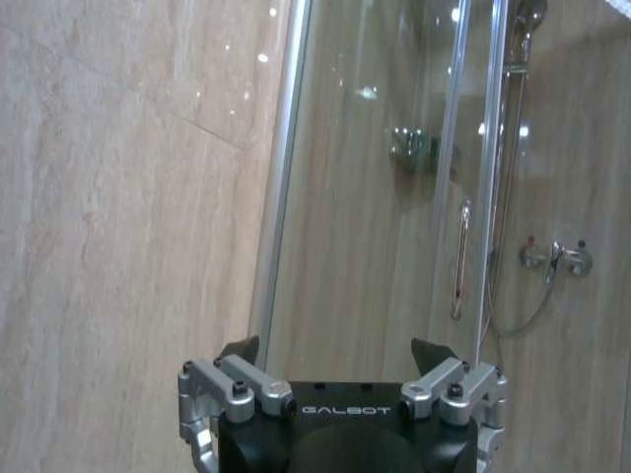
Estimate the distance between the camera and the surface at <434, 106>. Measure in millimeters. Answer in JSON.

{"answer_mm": 557}

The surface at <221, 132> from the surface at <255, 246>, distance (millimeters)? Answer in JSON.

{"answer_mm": 190}

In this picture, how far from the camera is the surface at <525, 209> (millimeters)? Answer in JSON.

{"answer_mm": 1130}

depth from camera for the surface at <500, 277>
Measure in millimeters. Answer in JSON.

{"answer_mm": 1138}

